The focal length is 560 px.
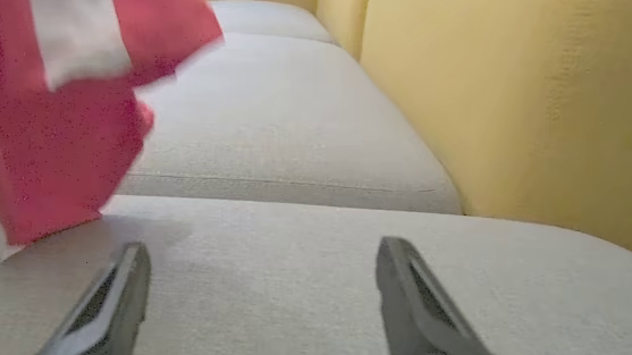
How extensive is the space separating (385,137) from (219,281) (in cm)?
49.8

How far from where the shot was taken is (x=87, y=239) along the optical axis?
14.78 inches

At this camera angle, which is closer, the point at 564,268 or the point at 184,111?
the point at 564,268

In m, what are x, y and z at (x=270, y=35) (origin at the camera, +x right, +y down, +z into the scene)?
(-0.134, -0.405, 1.620)

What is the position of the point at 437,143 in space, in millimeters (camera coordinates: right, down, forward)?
(182, -51, 881)

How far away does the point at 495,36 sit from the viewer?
0.74 metres

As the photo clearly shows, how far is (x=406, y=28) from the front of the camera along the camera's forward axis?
3.816ft

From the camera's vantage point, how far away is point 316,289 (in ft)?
1.17

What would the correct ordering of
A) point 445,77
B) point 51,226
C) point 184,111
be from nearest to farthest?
1. point 51,226
2. point 184,111
3. point 445,77

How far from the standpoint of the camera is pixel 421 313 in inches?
3.39

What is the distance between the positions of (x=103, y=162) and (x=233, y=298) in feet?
0.39

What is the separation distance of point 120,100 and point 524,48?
49.0cm

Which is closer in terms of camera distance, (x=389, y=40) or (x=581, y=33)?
(x=581, y=33)

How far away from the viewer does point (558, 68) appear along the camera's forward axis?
62.0cm

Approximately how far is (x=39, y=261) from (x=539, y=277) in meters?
0.35

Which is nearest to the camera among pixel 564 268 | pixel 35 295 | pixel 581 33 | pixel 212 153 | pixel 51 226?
pixel 35 295

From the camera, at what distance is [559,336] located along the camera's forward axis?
0.35 metres

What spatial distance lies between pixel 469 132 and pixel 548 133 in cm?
14.0

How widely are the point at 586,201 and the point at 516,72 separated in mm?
164

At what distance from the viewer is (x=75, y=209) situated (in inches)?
13.79

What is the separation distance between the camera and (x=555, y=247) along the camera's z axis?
1.592ft

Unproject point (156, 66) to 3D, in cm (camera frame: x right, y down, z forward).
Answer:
(-8.1, -5.6, 27.8)

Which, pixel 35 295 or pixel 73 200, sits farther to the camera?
pixel 73 200
